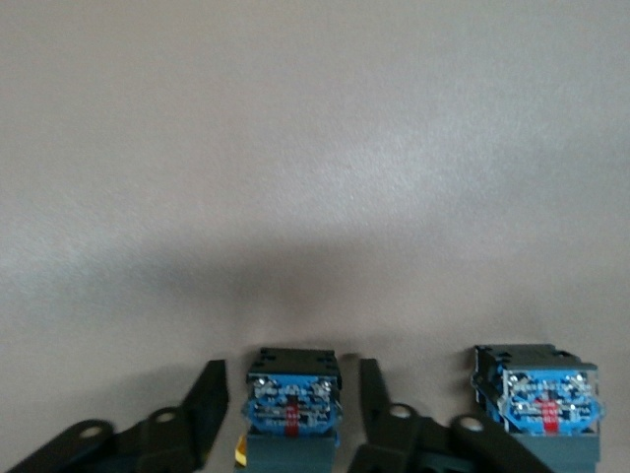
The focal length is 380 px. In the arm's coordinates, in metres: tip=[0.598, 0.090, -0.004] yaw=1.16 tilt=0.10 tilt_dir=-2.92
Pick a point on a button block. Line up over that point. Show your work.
Button block: at (292, 403)
Going straight down, the gripper lands at: (292, 376)
Error right in the image ~ 0.004 m
Error up in the image ~ 0.002 m
Image right, in the arm's axes = (cos(yaw), sin(yaw)) = (cos(1.16), sin(1.16)) = (0.399, 0.917)
Image up, in the arm's axes = (-sin(yaw), cos(yaw)) = (-0.917, 0.399)
Move = error right * image right + error up * image up = 0.004 * (0.399, 0.917) + 0.002 * (-0.917, 0.399) = (0.000, 0.004) m
Goal = tip + move = (0.598, 0.090) + (0.000, 0.004) = (0.598, 0.094) m
Length of the move = sqrt(0.000**2 + 0.004**2) = 0.004 m
Lined up to begin with (within 0.02 m)? 0.004 < 0.02, so yes
